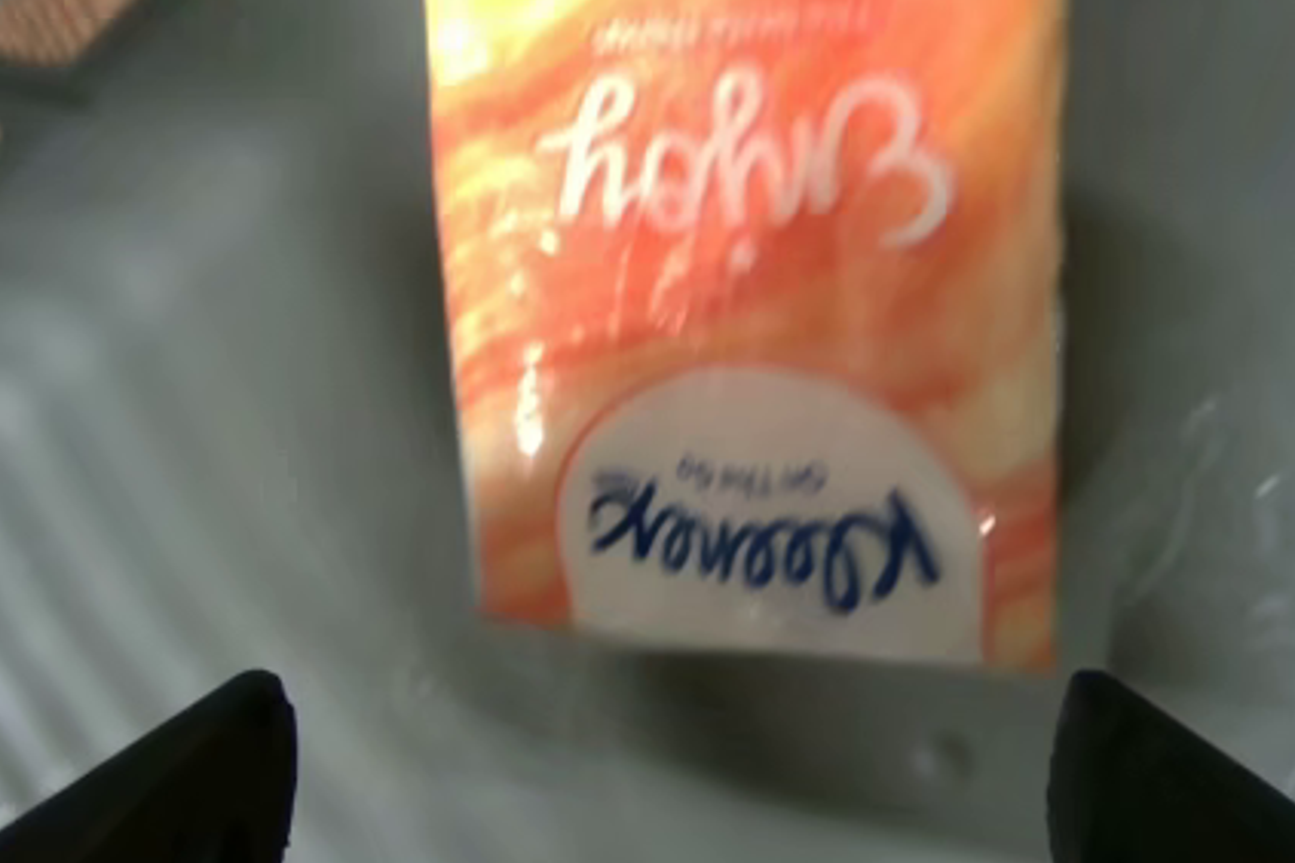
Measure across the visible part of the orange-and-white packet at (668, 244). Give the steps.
True span ≈ 5.2 cm
Edge pixels: (445, 244), (1057, 244)
Span in pixels = 1057 − 445 = 612 px
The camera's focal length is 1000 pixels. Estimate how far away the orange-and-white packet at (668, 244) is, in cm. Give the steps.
Distance = focal length × true span / span in pixels = 1000 × 5.2 / 612 = 8.5 cm
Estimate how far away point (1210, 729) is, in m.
0.103
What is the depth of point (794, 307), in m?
0.083
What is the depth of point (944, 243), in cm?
7.9
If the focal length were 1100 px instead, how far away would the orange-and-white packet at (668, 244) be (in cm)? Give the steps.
Distance = focal length × true span / span in pixels = 1100 × 5.2 / 612 = 9.3 cm
